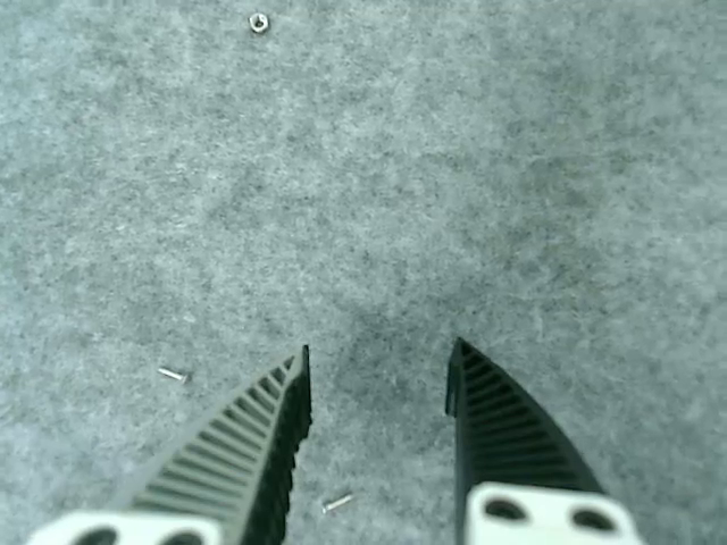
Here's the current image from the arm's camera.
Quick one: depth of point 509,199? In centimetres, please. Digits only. 15.7
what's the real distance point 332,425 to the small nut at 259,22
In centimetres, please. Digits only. 12.4
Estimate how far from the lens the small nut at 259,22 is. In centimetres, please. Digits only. 15.8
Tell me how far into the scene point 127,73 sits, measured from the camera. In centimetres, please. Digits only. 15.6
